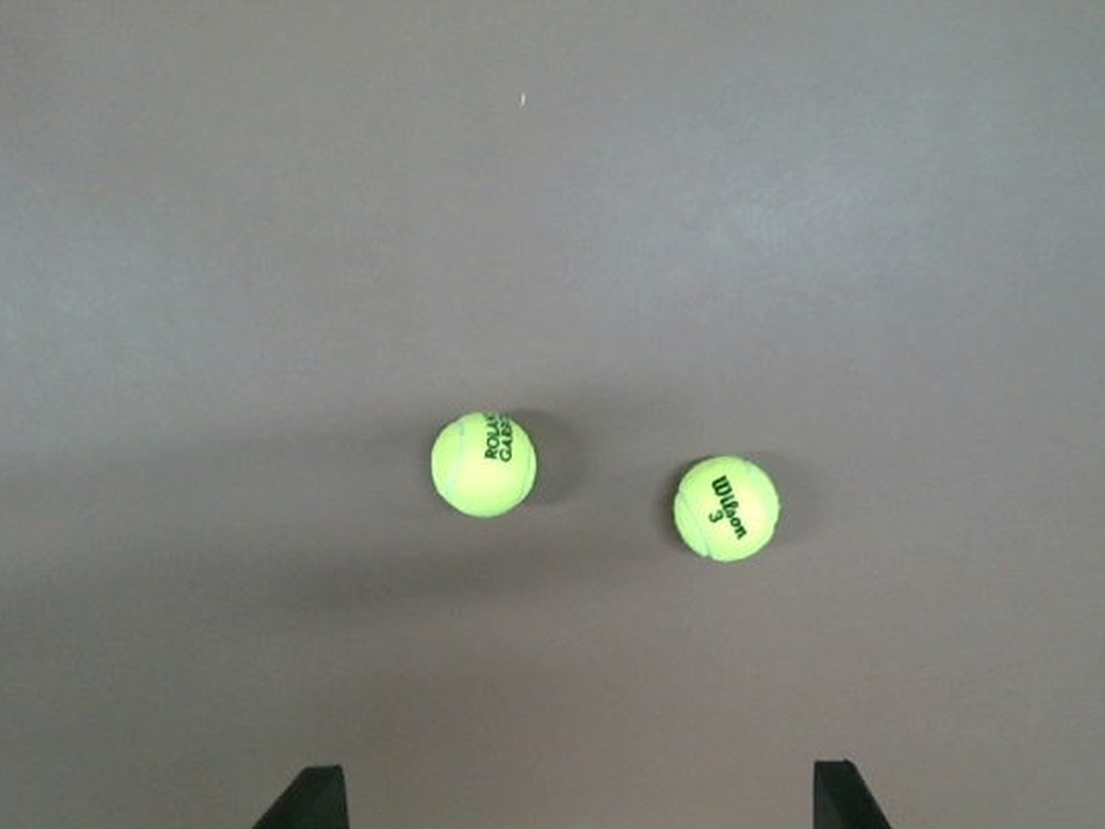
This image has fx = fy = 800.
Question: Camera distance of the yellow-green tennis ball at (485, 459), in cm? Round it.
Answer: 49 centimetres

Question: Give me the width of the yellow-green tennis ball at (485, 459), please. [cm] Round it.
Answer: 6 centimetres

